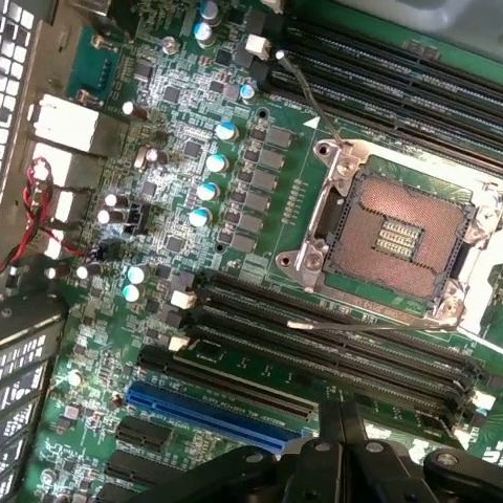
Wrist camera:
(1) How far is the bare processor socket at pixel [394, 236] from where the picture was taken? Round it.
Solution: around 20 centimetres
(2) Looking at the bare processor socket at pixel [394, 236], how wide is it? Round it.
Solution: around 9 centimetres
